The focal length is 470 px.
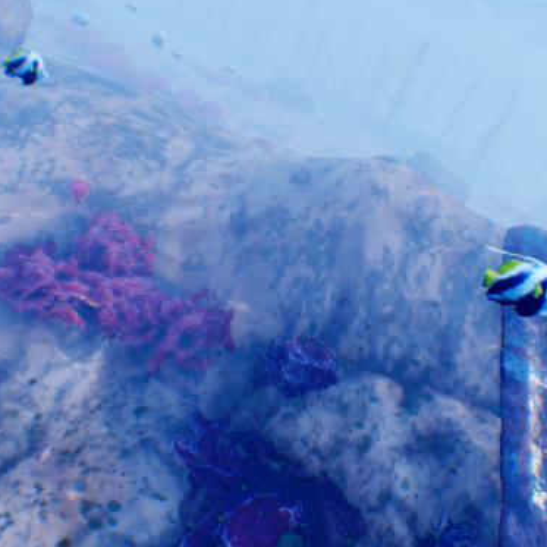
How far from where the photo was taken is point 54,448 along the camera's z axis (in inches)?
245

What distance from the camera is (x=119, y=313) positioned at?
24.8ft

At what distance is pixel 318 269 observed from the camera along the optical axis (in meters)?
8.21

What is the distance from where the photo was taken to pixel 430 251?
8.36 m

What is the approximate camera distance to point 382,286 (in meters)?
8.18

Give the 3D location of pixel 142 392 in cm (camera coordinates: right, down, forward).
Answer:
(-181, 167, 709)

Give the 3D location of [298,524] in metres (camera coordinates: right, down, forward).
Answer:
(0.33, 2.92, 5.73)

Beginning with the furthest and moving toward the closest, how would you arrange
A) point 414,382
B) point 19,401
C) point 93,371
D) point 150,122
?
point 150,122, point 414,382, point 93,371, point 19,401

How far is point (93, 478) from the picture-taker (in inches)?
241

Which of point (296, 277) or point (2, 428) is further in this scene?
point (296, 277)

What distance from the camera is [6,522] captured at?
5449mm

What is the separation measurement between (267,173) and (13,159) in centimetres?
456

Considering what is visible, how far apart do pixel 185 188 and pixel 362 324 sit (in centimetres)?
444

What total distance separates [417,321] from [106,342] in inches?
196

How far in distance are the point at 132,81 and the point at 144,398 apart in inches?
682

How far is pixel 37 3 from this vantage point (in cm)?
3009

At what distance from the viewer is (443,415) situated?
6819 millimetres

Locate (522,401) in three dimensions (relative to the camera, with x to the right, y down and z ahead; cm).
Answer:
(293, 148, 530)

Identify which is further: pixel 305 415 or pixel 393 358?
pixel 393 358

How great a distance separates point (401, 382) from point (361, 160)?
4553 mm

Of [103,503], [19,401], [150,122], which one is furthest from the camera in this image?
[150,122]

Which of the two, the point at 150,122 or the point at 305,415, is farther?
the point at 150,122

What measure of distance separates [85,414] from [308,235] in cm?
441
